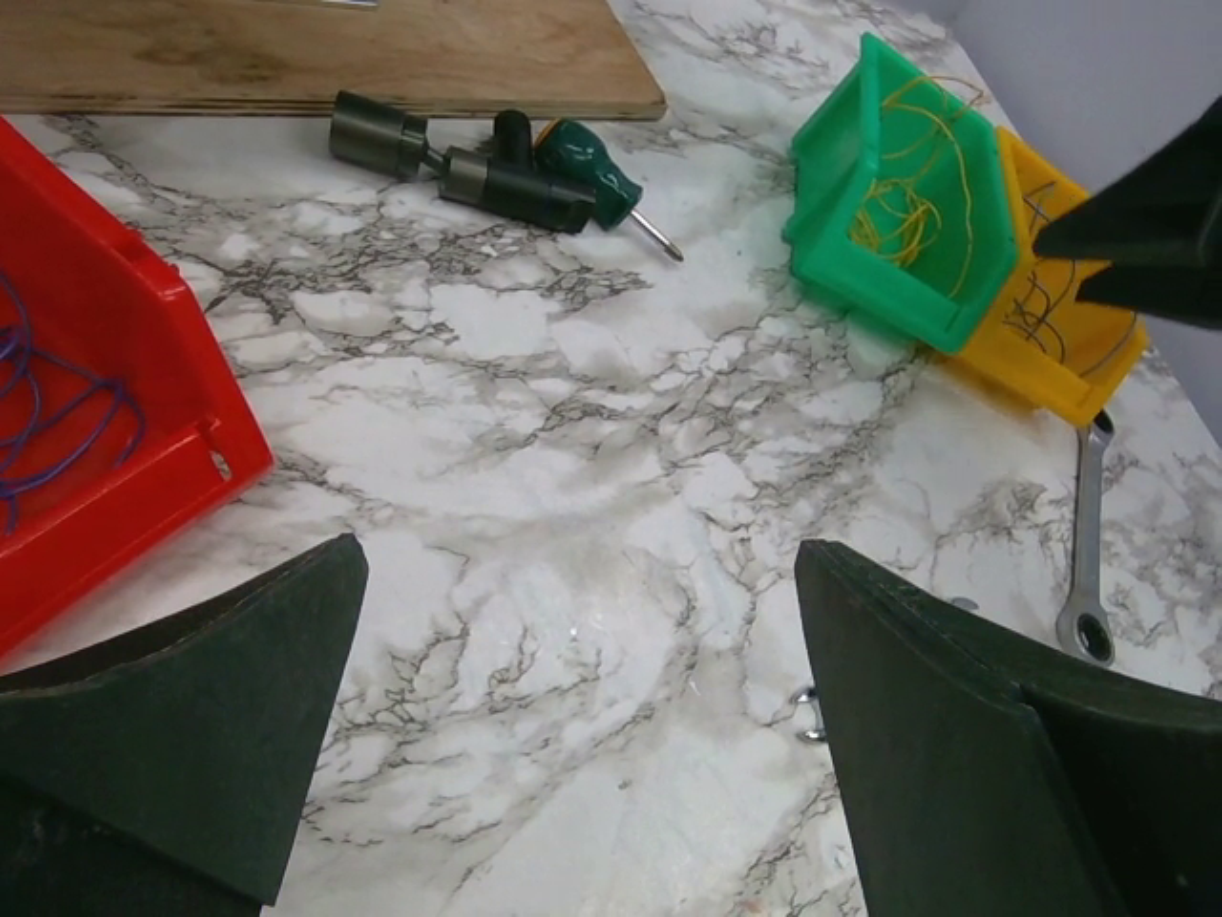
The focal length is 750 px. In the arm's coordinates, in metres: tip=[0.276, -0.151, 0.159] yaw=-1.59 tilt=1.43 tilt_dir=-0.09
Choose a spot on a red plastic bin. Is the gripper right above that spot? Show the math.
Red plastic bin: at (111, 310)
Going straight down, the gripper lands at: (416, 711)
Offset right in the picture: about -0.117 m
Offset up in the picture: about 0.092 m
Picture right, in the arm's axes = (cos(yaw), sin(yaw)) = (cos(-1.59), sin(-1.59)) = (-0.019, -1.000)
Picture up, in the arm's axes = (-sin(yaw), cos(yaw)) = (1.000, -0.019)
Move = offset right * picture right + offset up * picture up = -0.117 * (-0.019, -1.000) + 0.092 * (1.000, -0.019) = (0.094, 0.115) m
Target = tip + move = (0.276, -0.151) + (0.094, 0.115) = (0.370, -0.036) m
Distance to move = sqrt(0.094^2 + 0.115^2) = 0.149 m
Lined up (within 0.02 m)? 0.149 >= 0.02, so no
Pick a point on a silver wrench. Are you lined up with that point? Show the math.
Silver wrench: at (1083, 635)
Going straight down, the gripper lands at: (416, 711)
Offset right in the picture: about 0.384 m
Offset up in the picture: about 0.081 m
Picture right, in the arm's axes = (cos(yaw), sin(yaw)) = (cos(-1.59), sin(-1.59)) = (-0.019, -1.000)
Picture up, in the arm's axes = (-sin(yaw), cos(yaw)) = (1.000, -0.019)
Move = offset right * picture right + offset up * picture up = 0.384 * (-0.019, -1.000) + 0.081 * (1.000, -0.019) = (0.074, -0.386) m
Target = tip + move = (0.276, -0.151) + (0.074, -0.386) = (0.350, -0.537) m
Distance to move = sqrt(0.074^2 + (-0.386)^2) = 0.393 m
Lined up (within 0.02 m)? 0.393 >= 0.02, so no
